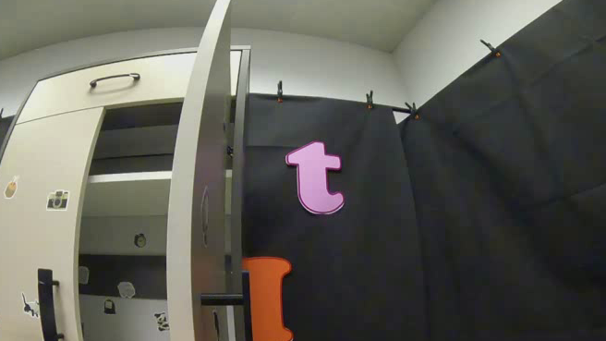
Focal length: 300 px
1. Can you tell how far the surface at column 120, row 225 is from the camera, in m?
0.683 metres
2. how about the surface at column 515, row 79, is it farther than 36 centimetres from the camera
Yes
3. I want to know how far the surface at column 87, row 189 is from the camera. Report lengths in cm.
46.5 centimetres
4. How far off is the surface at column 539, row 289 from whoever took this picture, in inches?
19.6 inches
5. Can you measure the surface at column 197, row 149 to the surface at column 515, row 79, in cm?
92.1 centimetres
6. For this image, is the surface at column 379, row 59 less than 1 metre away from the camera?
No
